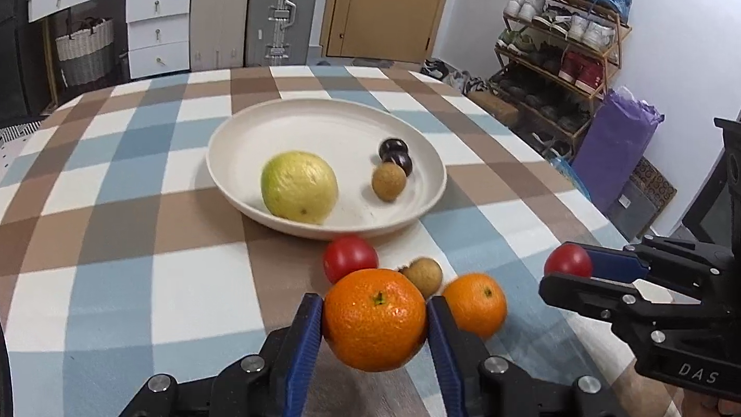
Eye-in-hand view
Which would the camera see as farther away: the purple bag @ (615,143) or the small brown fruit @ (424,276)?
It would be the purple bag.
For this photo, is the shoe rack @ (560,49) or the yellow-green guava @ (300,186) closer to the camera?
the yellow-green guava
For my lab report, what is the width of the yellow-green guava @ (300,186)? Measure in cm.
I'd put it at 5.9 cm.
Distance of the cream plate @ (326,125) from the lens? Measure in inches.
15.0 in, roughly.
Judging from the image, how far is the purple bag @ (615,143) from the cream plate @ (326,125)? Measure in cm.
The distance is about 155.5 cm.
